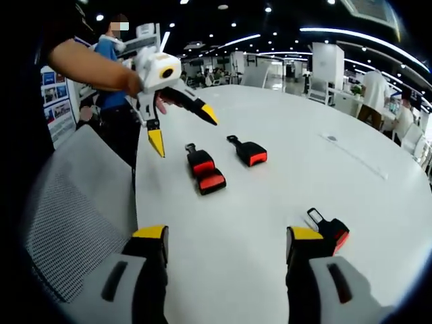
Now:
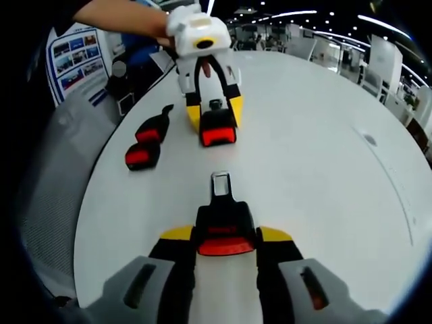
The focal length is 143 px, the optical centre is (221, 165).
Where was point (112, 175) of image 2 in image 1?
[176, 206]
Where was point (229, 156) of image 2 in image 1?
[269, 168]
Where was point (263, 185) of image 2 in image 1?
[295, 176]
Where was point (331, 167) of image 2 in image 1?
[318, 159]
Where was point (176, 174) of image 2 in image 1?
[246, 186]
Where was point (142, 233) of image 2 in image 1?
[251, 227]
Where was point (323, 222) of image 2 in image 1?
[328, 182]
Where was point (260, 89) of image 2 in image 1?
[251, 124]
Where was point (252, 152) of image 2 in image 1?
[278, 163]
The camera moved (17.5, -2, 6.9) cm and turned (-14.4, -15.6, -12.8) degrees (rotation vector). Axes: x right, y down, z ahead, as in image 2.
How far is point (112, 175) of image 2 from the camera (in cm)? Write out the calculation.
Match in image 1: (176, 206)
Lens distortion: too large to triangulate
Depth ≈ 19.8 cm
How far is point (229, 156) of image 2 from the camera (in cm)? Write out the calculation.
Match in image 1: (269, 168)
Lens distortion: small
Corrected for the turn = (269, 168) rotated by (14.4, 15.6, 12.8) degrees = (321, 147)
Disparity in x = 321 - 229 = 92 px
Pixels from centre = 321 - 221 = 100 px
Depth = (focal length · move right - pixels from centre · move ahead) / disparity = (143 · 17.5 - 100 · 6.9) / 92 = (2502.5 - 690) / 92 = 1812.5 / 92 = 19.7 cm
